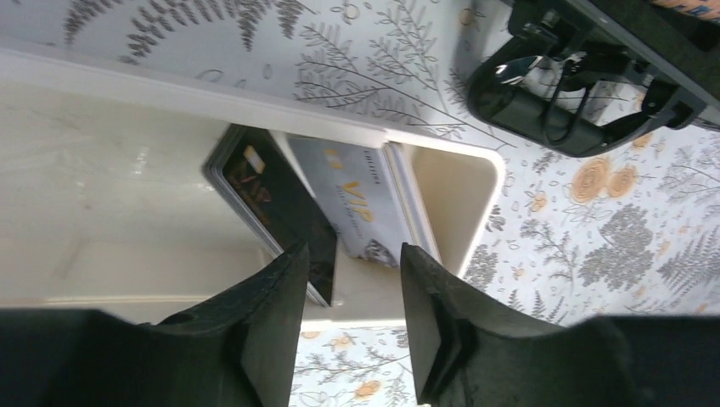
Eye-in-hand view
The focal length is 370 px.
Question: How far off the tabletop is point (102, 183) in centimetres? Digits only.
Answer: 0.0

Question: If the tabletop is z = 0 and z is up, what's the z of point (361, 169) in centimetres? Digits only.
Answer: 4.1

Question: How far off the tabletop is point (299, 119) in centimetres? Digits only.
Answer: 6.3

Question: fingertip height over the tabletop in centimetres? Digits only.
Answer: 6.7

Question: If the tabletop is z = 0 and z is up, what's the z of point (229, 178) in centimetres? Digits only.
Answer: 5.4

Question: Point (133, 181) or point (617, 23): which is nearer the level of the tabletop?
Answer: point (133, 181)

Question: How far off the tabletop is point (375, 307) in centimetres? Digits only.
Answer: 5.3

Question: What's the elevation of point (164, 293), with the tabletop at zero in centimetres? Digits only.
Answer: 3.8

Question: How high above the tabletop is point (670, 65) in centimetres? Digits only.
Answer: 5.3

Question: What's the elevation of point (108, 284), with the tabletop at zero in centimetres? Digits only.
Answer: 3.5

